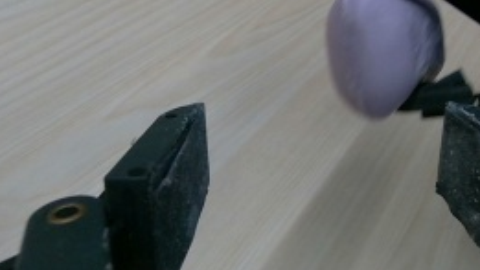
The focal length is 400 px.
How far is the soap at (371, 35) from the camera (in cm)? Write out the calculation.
Physical span ≈ 4.6 cm
Edges: (336, 1), (417, 81)
Apparent span = √((417 - 336)² + (81 - 1)²) = 114 px
Depth = focal length · physical span / apparent span = 400 · 4.6 / 114 = 16.1 cm
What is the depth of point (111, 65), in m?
0.263
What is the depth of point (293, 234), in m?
0.233
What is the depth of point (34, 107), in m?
0.229
